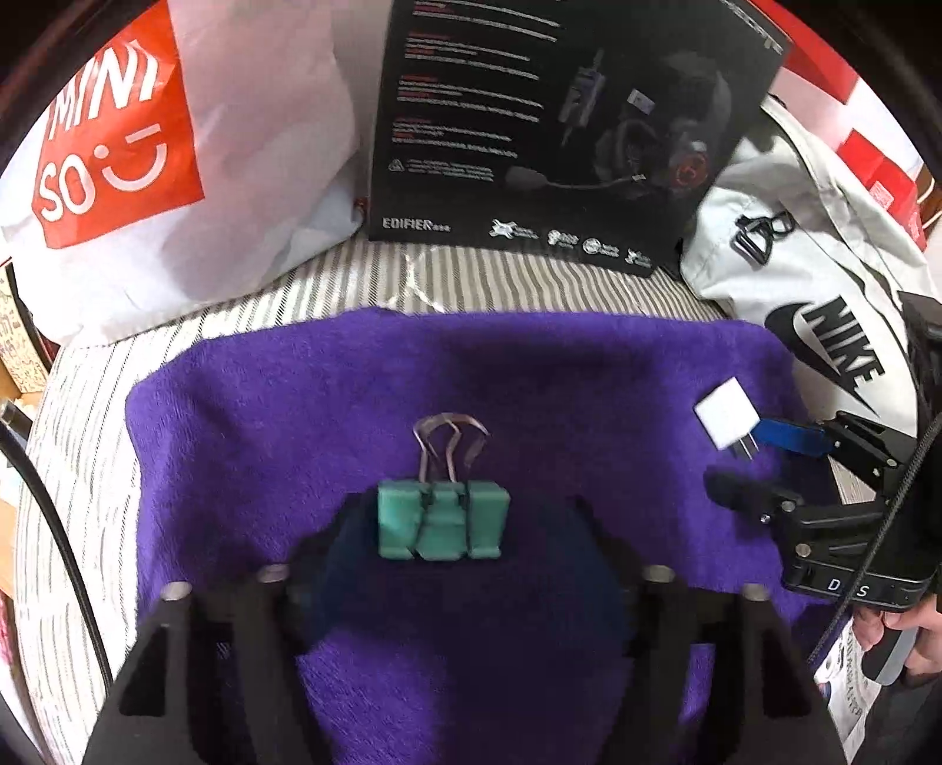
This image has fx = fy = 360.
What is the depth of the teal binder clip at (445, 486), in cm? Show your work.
Actual size ≈ 3.9 cm
Endpoints: (379, 485), (502, 488)
Apparent size = √((502 - 379)² + (488 - 485)²) = 123 px
Depth = focal length × actual size / apparent size = 360 × 3.9 / 123 = 11.4 cm
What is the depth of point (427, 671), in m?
0.097
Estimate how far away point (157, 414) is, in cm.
9.0
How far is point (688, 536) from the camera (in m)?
0.138
